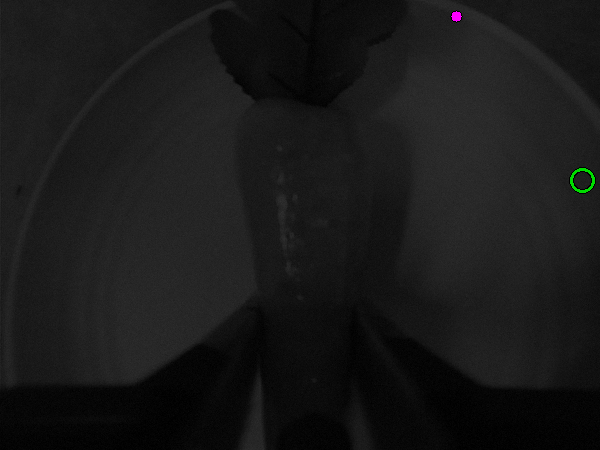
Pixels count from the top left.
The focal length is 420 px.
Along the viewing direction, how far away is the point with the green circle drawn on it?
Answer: 0.115m
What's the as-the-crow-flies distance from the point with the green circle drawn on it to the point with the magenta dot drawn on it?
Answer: 0.059m
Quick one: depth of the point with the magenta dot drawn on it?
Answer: 0.125m
